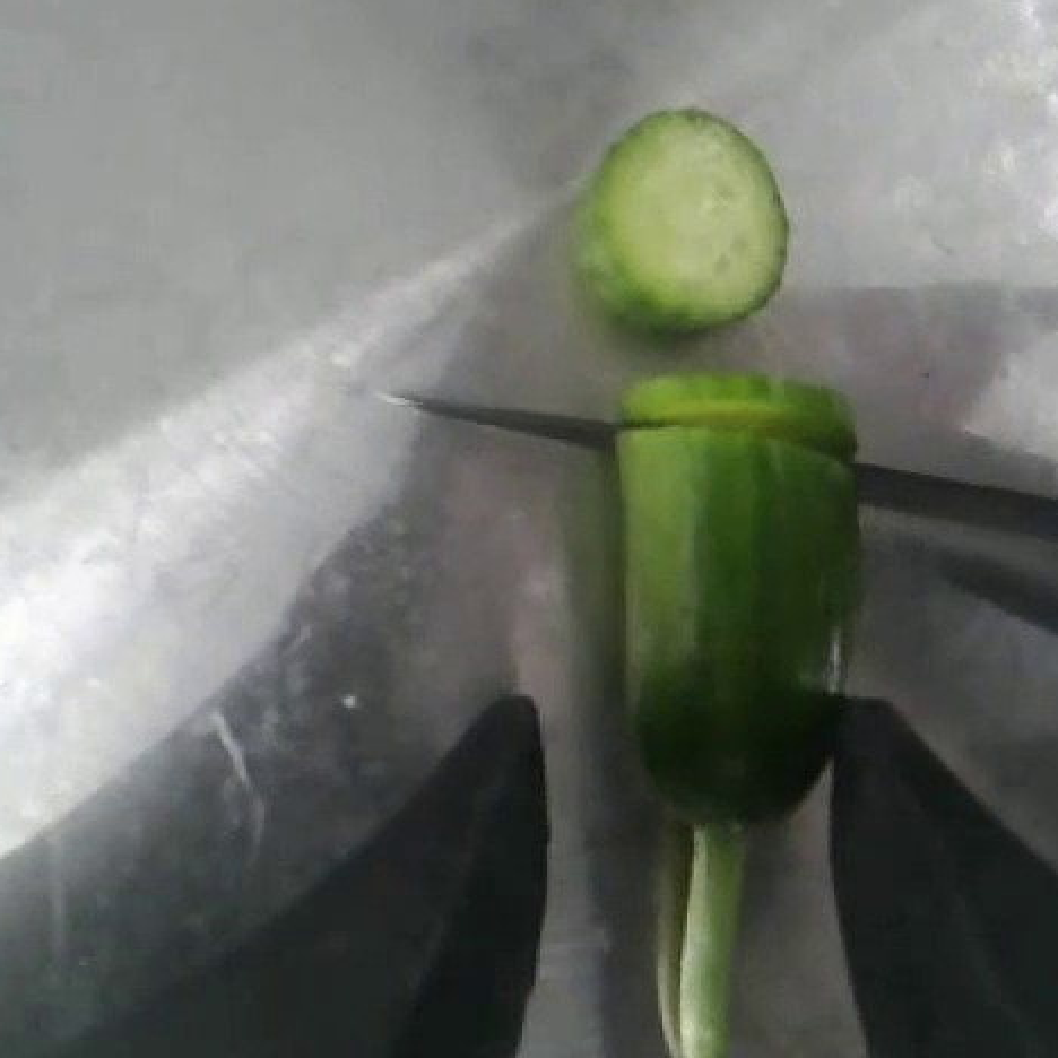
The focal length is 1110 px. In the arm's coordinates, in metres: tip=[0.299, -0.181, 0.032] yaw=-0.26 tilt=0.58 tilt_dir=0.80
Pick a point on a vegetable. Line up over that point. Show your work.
Vegetable: pixel (731, 622)
Spot straight below the gripper: (687, 780)
Offset right in the picture ~ -0.001 m
Offset up in the picture ~ 0.016 m
Picture right, in the arm's axes = (cos(yaw), sin(yaw)) = (cos(-0.26), sin(-0.26)) = (0.966, -0.257)
Picture up, in the arm's axes = (-sin(yaw), cos(yaw)) = (0.257, 0.966)
Move = offset right * picture right + offset up * picture up = -0.001 * (0.966, -0.257) + 0.016 * (0.257, 0.966) = (0.003, 0.016) m
Target = tip + move = (0.299, -0.181) + (0.003, 0.016) = (0.302, -0.165) m
Distance to move = sqrt(0.003**2 + 0.016**2) = 0.016 m
Lined up before moving (within 0.02 m)? 0.016 < 0.02, so yes
